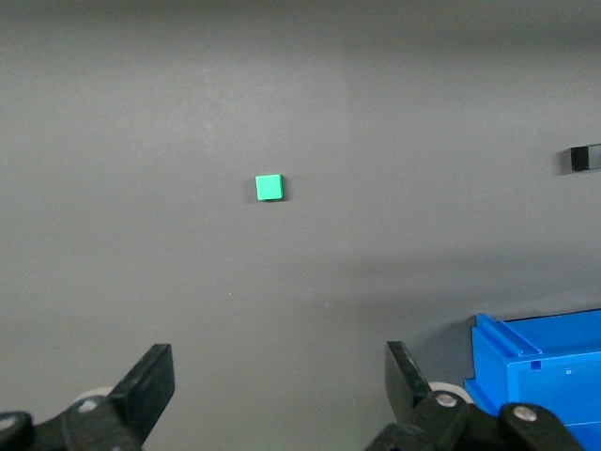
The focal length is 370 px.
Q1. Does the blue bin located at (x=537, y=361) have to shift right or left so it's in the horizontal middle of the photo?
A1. left

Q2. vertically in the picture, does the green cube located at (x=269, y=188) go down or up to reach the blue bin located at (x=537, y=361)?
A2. down

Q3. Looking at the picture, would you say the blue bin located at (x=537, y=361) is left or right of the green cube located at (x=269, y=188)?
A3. right

